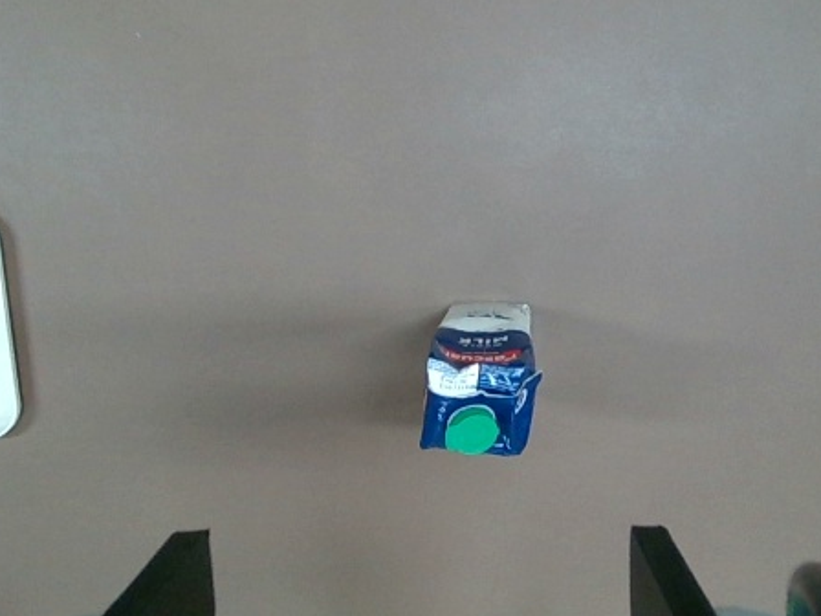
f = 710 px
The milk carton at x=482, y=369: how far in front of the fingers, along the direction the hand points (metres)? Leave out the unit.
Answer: 0.283
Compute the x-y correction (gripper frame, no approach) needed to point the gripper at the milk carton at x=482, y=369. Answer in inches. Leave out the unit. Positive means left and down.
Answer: (-0.9, 1.1)
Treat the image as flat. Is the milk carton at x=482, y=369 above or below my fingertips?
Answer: above
